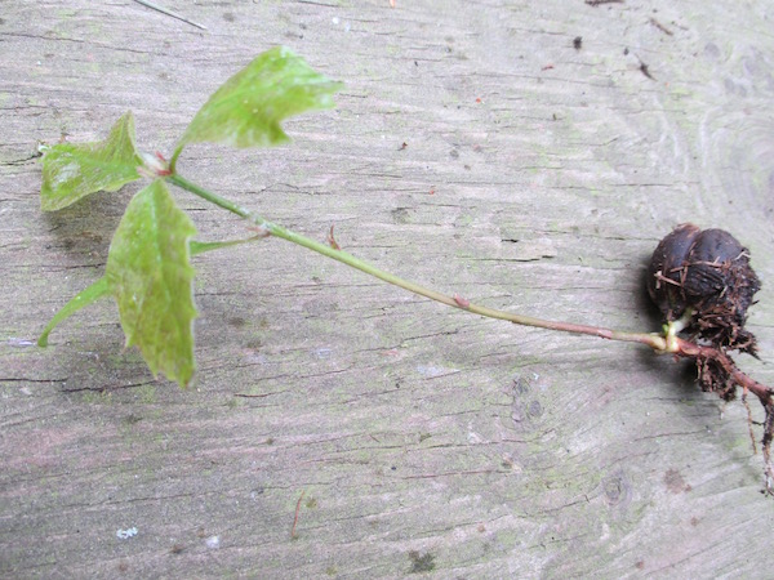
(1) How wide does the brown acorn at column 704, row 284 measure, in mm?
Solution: 23
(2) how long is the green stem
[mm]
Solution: 96
